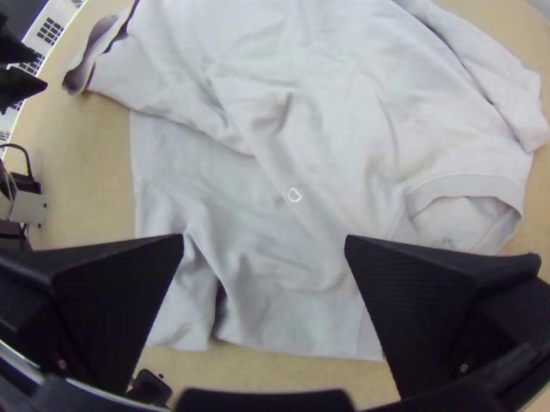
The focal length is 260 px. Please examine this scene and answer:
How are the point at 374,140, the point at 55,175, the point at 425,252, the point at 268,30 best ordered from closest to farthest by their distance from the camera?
the point at 425,252
the point at 374,140
the point at 268,30
the point at 55,175

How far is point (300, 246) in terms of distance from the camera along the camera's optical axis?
0.217 m

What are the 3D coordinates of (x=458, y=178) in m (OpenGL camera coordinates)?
(0.164, 0.019, -0.192)

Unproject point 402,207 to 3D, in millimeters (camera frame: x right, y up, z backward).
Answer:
(98, -3, -184)

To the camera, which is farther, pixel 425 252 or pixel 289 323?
pixel 289 323

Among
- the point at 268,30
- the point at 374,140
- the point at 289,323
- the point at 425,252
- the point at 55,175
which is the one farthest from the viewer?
the point at 55,175

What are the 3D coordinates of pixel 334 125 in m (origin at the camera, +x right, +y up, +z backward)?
(0.050, 0.065, -0.205)

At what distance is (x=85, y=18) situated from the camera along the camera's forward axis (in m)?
0.332

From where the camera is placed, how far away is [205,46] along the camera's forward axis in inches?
9.96

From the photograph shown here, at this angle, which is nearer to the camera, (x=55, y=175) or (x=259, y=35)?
(x=259, y=35)

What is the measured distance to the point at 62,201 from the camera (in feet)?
0.944

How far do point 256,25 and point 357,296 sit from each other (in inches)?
11.57

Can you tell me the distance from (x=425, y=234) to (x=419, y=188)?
0.039 metres

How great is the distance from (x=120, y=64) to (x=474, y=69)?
41.0 cm

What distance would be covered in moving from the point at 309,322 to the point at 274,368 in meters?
0.060

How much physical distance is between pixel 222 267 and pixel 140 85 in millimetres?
223

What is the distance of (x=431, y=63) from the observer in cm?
18.3

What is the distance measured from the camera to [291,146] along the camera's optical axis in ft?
0.661

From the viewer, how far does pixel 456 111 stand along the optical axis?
0.192 m

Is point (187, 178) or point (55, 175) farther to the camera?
point (55, 175)

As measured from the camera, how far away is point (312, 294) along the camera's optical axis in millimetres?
212

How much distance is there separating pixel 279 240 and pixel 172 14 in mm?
330

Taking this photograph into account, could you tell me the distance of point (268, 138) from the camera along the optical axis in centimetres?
19.7
